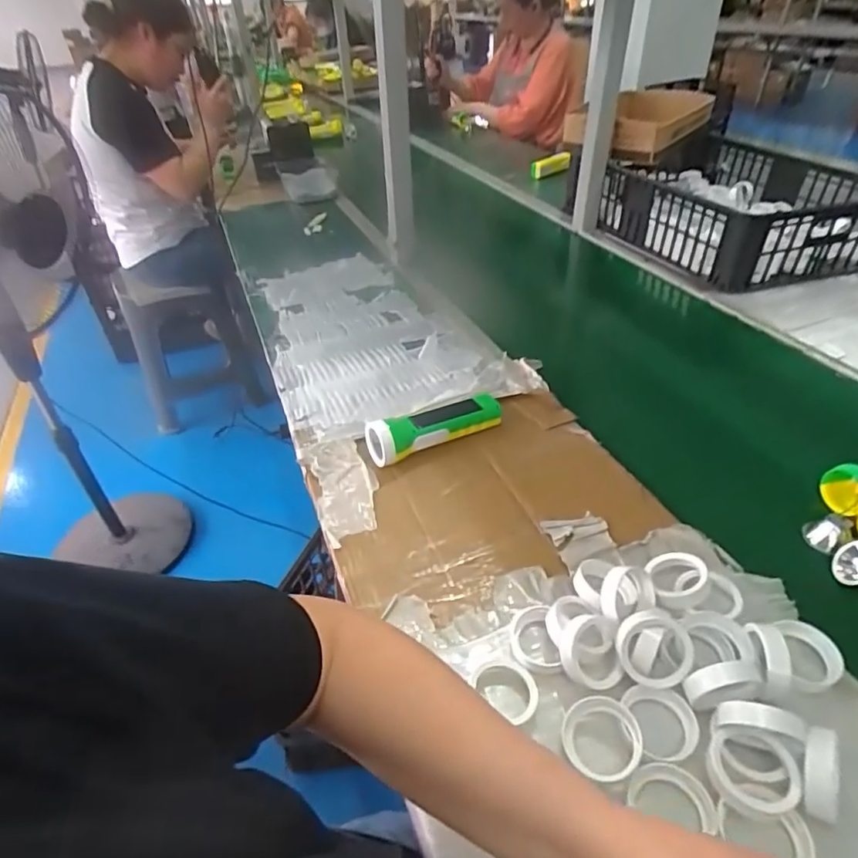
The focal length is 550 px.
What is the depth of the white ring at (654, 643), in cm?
41.2
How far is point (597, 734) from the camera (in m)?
0.38
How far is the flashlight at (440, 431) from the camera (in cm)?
65.7
